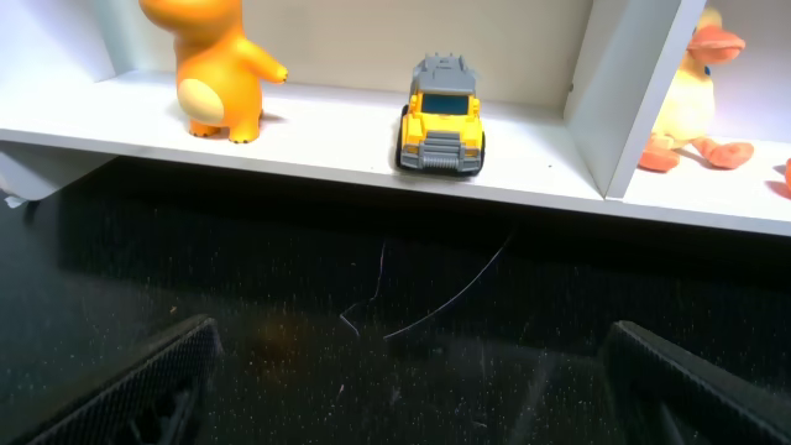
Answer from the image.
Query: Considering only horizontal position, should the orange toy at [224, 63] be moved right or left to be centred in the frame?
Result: right
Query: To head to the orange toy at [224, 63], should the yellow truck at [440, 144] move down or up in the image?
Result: up
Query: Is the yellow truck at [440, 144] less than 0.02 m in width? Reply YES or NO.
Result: NO
